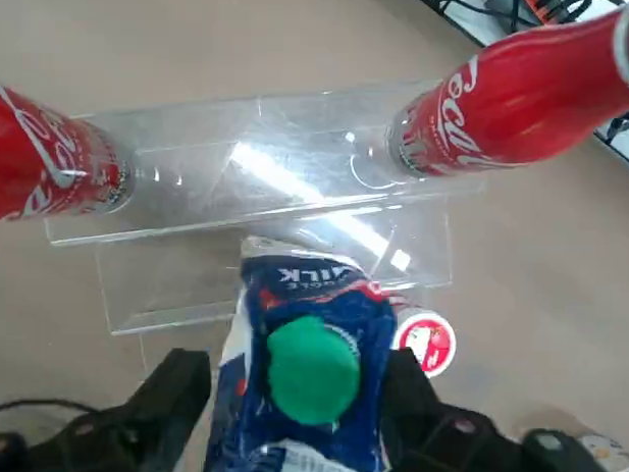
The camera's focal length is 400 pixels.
From where this photo was taken, how far away is the milk carton at [301, 380]? about 12.0 cm
Quick sanity check: the spot at [162, 206] more than 10 cm out from the camera? yes
From this vantage point, how far off is the spot at [571, 349]? about 46.4 cm
The spot at [326, 139] and the spot at [412, 246]: which one is nearer to the camera? the spot at [326, 139]
Give me the depth of the spot at [66, 179]. about 15.7 cm
